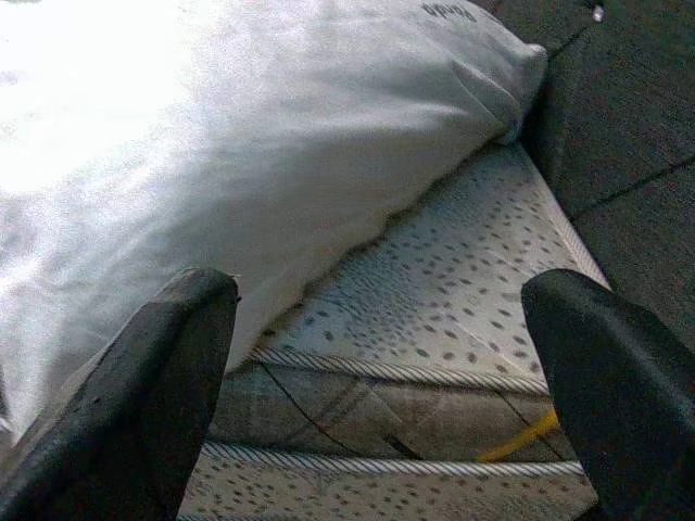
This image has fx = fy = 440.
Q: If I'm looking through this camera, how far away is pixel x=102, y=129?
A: It's about 0.202 m away.
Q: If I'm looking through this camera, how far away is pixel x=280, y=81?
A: It's about 0.243 m away.
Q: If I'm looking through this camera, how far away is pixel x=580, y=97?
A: It's about 0.453 m away.
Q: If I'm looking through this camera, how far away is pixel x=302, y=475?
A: It's about 0.308 m away.
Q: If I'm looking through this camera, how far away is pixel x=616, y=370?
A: It's about 0.069 m away.
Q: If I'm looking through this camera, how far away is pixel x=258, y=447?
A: It's about 0.290 m away.
